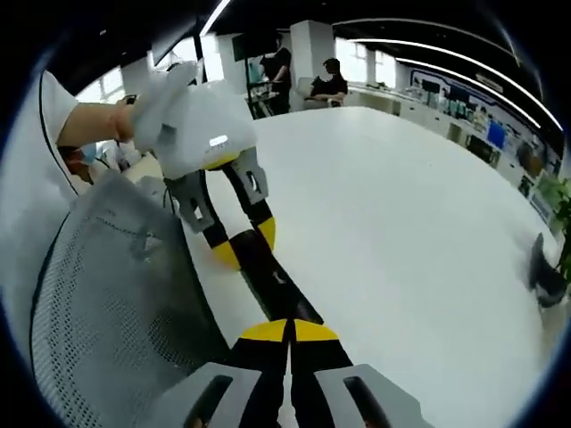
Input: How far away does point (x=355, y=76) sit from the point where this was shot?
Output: 129.4 in
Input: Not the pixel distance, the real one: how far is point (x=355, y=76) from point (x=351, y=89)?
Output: 77.8 in
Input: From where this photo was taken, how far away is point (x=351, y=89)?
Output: 89.0 in
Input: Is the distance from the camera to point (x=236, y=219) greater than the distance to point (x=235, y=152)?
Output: yes
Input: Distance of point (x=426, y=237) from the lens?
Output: 9.1 in
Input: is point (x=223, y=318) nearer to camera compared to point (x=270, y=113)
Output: yes
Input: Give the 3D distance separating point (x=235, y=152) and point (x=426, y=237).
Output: 11.2 in
